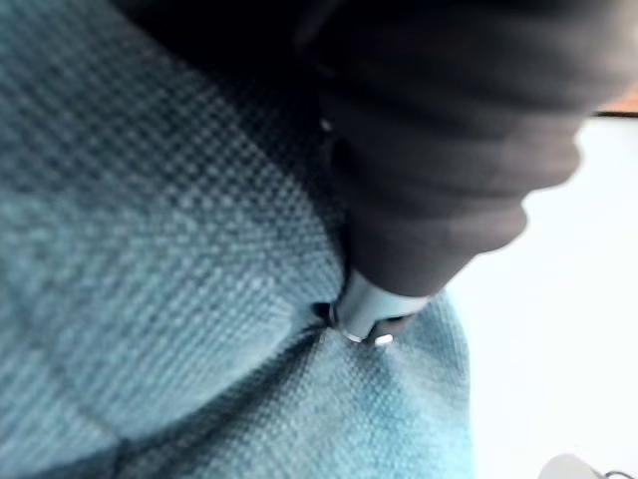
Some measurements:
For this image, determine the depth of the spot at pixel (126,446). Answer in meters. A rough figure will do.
0.06 meters

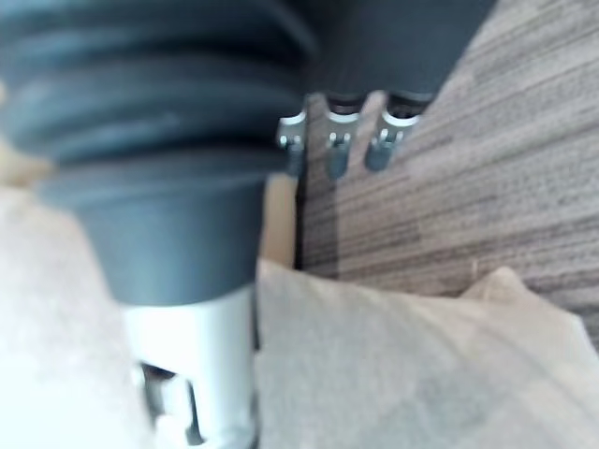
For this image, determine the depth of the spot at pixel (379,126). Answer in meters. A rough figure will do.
0.13 meters

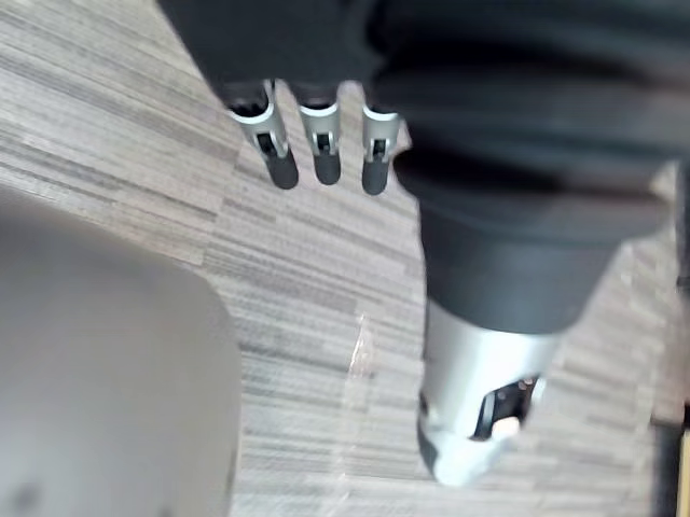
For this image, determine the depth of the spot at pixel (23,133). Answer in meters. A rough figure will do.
0.43 meters

